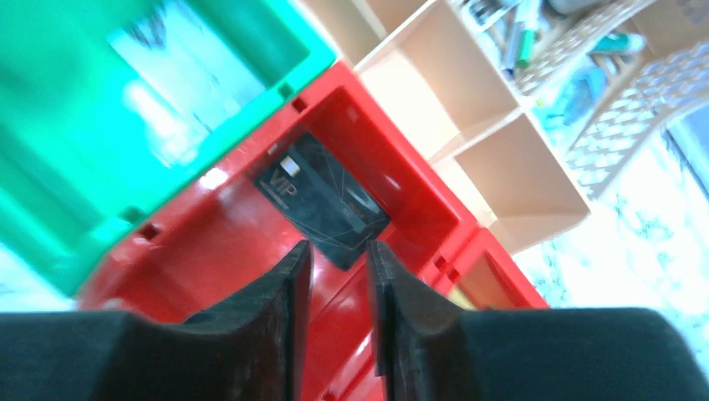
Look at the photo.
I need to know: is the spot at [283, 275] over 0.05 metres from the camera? yes
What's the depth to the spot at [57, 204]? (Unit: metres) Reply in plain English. 0.201 metres from the camera.
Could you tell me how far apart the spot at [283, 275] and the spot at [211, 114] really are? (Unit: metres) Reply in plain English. Approximately 0.161 metres.
